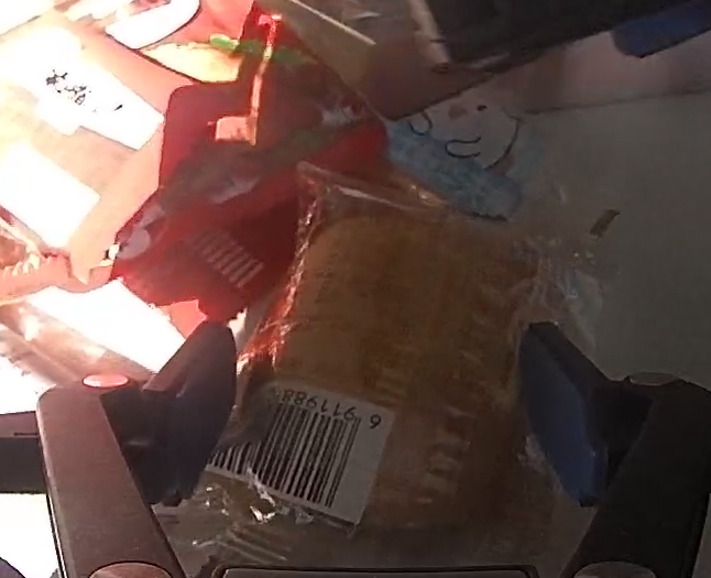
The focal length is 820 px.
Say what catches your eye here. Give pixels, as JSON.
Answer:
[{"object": "bread packet", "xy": [403, 345]}]

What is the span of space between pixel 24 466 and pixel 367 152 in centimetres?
13.8

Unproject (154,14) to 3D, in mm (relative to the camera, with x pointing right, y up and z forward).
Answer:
(-63, 84, 241)

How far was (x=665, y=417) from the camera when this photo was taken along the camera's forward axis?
0.307ft

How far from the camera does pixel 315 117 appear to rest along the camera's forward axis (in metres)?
0.217

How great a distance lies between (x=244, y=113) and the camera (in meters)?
0.216

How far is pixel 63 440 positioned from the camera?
0.090 m

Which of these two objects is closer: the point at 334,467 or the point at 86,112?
the point at 334,467

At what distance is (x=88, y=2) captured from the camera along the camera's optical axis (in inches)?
9.61

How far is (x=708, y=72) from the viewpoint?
0.955ft

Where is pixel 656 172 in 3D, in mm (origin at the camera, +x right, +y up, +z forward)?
(100, 37, 259)

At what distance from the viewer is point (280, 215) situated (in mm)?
212

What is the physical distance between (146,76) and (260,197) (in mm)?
48

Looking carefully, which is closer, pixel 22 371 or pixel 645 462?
pixel 645 462

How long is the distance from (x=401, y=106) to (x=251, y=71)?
0.143 ft

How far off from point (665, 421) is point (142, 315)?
14.2 centimetres

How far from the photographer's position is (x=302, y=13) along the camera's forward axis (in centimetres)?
24.1

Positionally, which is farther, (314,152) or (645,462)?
(314,152)
